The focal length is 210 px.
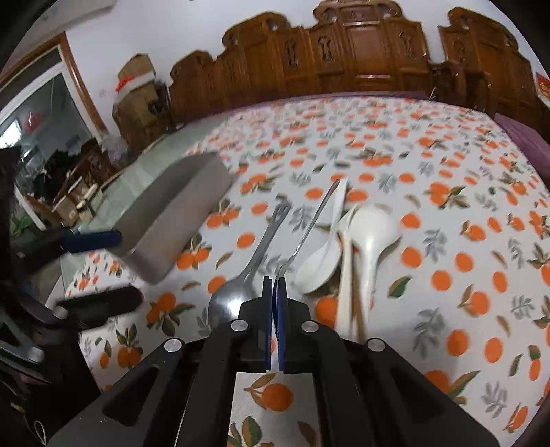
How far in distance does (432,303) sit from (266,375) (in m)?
0.133

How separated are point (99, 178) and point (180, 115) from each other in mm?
967

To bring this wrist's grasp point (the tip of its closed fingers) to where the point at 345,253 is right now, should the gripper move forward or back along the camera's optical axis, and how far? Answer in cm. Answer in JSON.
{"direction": "forward", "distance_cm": 3.0}

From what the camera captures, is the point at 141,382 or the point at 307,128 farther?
the point at 307,128

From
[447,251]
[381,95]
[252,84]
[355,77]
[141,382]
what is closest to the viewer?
[141,382]

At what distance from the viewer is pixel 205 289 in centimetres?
19.4

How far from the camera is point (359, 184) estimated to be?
23.0 centimetres

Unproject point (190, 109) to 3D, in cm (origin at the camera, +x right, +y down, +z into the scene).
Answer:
(-74.0, -109.3, 156.1)

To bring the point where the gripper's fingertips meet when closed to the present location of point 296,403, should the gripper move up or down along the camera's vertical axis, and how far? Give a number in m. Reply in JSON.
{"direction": "down", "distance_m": 0.076}

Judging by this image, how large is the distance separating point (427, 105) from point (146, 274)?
0.676 m

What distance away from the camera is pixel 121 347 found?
0.167 meters

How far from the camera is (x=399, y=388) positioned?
0.152 ft

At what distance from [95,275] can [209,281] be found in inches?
10.87

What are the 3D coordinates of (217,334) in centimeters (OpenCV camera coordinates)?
(-2.1, 3.9, 7.2)

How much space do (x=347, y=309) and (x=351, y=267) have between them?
0.111ft

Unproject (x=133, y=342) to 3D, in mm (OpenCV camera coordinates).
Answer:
(-152, 119, 169)

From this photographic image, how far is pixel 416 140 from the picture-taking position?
26.3 centimetres

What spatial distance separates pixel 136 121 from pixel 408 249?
2.212m

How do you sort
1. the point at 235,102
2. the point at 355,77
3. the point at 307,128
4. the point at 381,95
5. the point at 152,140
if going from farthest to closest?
1. the point at 152,140
2. the point at 235,102
3. the point at 355,77
4. the point at 381,95
5. the point at 307,128

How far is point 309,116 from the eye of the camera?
0.447 metres

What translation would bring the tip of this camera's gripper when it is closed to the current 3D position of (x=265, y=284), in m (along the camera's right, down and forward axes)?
(-0.006, -0.008, -0.016)

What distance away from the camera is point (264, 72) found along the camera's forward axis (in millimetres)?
1103

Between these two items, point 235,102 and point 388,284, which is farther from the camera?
point 235,102

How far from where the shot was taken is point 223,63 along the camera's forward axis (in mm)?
1174

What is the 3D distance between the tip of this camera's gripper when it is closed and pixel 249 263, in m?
0.075

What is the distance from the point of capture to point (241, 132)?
0.499m

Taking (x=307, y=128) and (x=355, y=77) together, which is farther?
(x=355, y=77)
